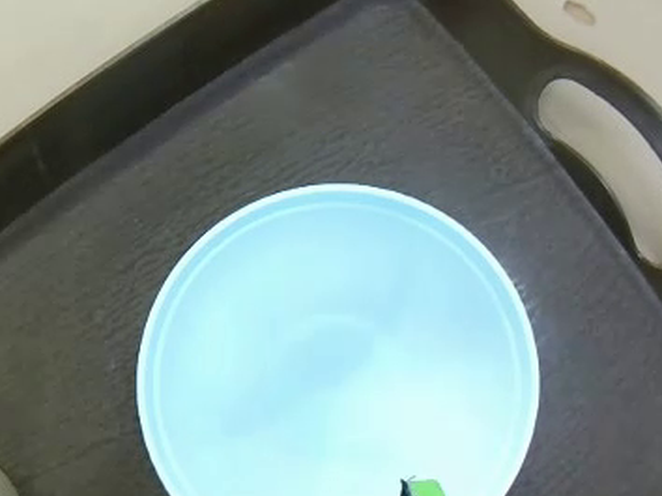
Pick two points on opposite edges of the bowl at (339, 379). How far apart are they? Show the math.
Physical size ≈ 11.6 cm
Edge pixels: (159, 479), (513, 284)
Apparent size = √((513 - 159)² + (479 - 284)²) = 404 px
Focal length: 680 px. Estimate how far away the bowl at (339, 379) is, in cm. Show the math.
Depth = focal length × physical size / apparent size = 680 × 11.6 / 404 = 19.5 cm
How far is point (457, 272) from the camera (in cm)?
19.4
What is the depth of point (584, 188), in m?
0.248
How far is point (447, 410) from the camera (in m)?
0.190
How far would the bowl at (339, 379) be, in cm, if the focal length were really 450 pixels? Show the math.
Depth = focal length × physical size / apparent size = 450 × 11.6 / 404 = 12.9 cm
